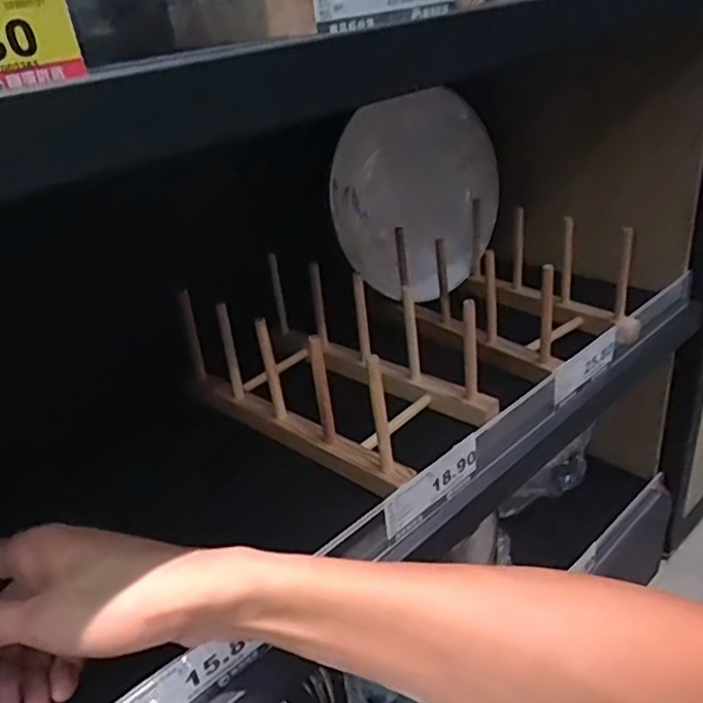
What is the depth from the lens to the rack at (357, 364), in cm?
52.8
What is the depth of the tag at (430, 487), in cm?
42.7
